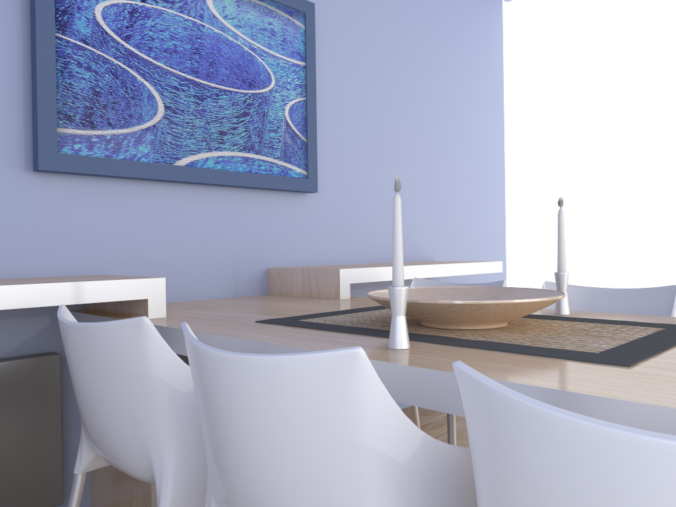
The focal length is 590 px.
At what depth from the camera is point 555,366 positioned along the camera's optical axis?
97 centimetres

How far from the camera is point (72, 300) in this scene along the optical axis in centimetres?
160

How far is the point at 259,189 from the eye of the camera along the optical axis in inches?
104

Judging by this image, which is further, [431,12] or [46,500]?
[431,12]

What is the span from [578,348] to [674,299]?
898 millimetres

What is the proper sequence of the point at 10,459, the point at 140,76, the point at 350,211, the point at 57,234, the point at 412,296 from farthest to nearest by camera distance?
the point at 350,211, the point at 140,76, the point at 57,234, the point at 10,459, the point at 412,296

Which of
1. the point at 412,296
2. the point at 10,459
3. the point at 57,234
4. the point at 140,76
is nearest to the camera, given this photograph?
the point at 412,296

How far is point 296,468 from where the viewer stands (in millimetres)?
811

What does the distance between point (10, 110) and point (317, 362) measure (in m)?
1.67

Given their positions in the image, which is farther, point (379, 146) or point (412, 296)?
point (379, 146)

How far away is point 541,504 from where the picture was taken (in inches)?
21.5

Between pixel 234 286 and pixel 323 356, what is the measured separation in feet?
5.99

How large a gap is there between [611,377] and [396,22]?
9.48ft

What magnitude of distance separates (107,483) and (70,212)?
94cm

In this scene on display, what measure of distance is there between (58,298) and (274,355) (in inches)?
40.4

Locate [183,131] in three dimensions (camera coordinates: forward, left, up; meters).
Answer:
(2.29, 0.60, 0.48)

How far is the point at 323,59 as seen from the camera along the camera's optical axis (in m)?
2.93

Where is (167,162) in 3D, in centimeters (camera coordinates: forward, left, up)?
(224, 65, 35)

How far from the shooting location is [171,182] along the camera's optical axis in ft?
7.64

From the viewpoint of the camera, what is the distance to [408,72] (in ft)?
11.2

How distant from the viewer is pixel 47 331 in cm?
199

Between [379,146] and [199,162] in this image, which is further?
[379,146]

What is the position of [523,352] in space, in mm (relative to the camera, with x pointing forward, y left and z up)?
(1083, -344, -183)
